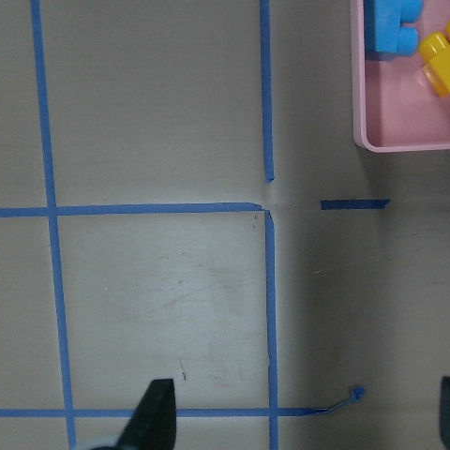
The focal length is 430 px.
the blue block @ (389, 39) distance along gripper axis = 277 mm
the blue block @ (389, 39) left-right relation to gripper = Right
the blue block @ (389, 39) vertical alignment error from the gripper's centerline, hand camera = Up: 205 mm
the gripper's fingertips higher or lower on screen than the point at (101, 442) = Higher
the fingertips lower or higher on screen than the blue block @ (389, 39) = Lower
